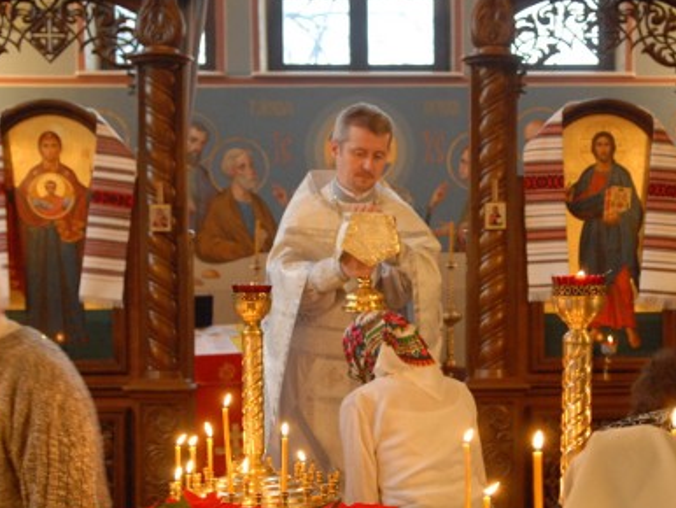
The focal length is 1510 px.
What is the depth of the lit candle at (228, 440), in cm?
463.3
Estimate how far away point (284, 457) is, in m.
4.508
